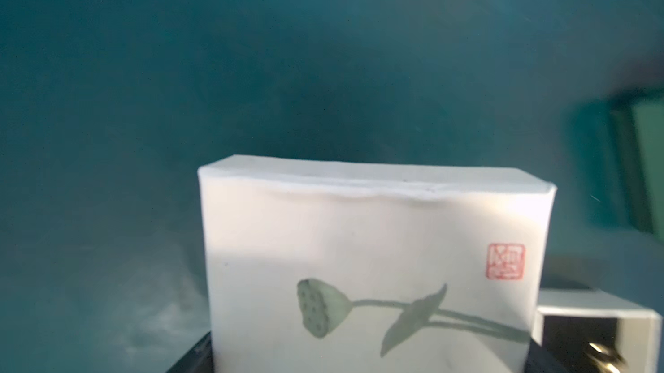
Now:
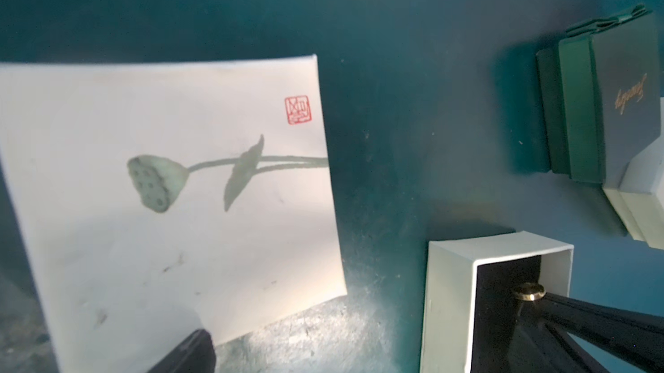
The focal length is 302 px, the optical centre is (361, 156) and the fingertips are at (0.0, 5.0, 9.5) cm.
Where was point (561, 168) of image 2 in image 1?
[646, 228]
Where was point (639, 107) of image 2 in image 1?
out of view
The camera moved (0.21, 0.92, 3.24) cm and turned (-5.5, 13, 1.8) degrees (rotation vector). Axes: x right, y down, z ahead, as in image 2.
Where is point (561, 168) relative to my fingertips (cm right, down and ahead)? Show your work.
In image 1: (646, 228)
Lens distortion: small
Corrected for the turn = (646, 228) rotated by (5.5, -13, -1.8) degrees = (536, 183)
Shift in x = 536 - 561 = -25 px
Pixels from centre = 536 - 361 = 175 px
Depth = (focal length · move right - pixels from centre · move ahead) / shift = (302 · 0.21 - 175 · 3.24) / (-25) = (63.42 - 567) / (-25) = -503.58 / (-25) = 20.1 cm
Right of the camera = (x - centre x) · depth / focal length = (561 - 361) · 20.1 / 302 = 13.3 cm
Down from the camera = (y - centre y) · depth / focal length = (168 - 156) · 20.1 / 302 = 0.8 cm
From the fingertips = (right, down, depth) - fingertips = (13.3, 0.8, 20.1) - (0.0, 5.0, 9.5) = (13.3, -4.2, 10.6) cm
Would the fingertips close on that exact spot? no
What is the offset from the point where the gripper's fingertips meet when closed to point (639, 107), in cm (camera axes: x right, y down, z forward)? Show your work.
In image 1: out of view, so can't triangulate
Depth by eye ≈ 19.6 cm
Right of the camera ≈ 18.2 cm
Down from the camera ≈ -3.1 cm
From the fingertips = (right, down, depth) - fingertips = (18.2, -3.1, 19.6) - (0.0, 5.0, 9.5) = (18.2, -8.1, 10.1) cm
Would the fingertips close on that exact spot? no
